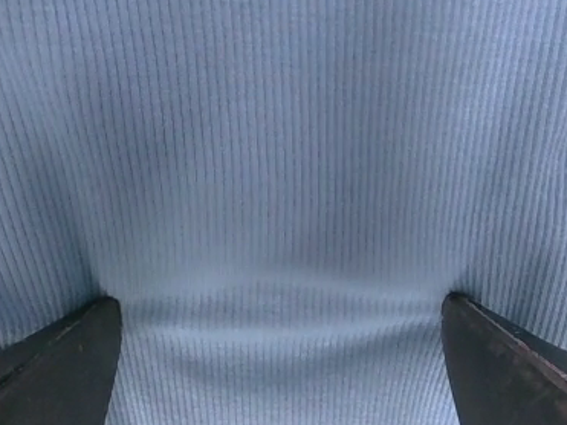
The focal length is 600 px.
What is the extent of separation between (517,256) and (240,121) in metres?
0.066

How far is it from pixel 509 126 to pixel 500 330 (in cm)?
3.9

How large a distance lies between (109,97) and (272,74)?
0.029 metres

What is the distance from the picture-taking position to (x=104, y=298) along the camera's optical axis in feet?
0.448

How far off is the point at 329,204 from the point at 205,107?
1.20 inches

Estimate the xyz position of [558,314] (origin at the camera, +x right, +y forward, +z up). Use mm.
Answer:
(63, 135, -23)

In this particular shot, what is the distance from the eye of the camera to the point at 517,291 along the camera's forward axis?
0.133 meters

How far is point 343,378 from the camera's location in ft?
0.483

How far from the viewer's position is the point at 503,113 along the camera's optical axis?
0.368ft

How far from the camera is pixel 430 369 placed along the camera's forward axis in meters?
0.146

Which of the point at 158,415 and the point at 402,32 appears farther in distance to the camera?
the point at 158,415

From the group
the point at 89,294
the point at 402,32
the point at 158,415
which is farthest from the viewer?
the point at 158,415

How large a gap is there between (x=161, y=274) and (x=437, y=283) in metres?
0.059

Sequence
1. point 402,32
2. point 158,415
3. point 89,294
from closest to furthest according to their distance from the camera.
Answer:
1. point 402,32
2. point 89,294
3. point 158,415

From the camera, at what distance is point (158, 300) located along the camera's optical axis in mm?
129

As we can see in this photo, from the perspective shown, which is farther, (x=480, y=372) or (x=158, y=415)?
(x=158, y=415)

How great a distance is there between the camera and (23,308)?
122 millimetres

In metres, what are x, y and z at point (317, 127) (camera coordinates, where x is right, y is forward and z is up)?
(0.006, 0.111, 0.015)

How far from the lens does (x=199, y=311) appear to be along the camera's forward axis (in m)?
0.132

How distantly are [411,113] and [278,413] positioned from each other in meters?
0.083

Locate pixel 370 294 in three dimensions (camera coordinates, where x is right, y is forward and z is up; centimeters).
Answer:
(1.9, 13.1, -1.8)

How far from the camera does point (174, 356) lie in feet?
0.456

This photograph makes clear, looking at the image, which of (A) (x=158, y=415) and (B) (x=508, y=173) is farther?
(A) (x=158, y=415)
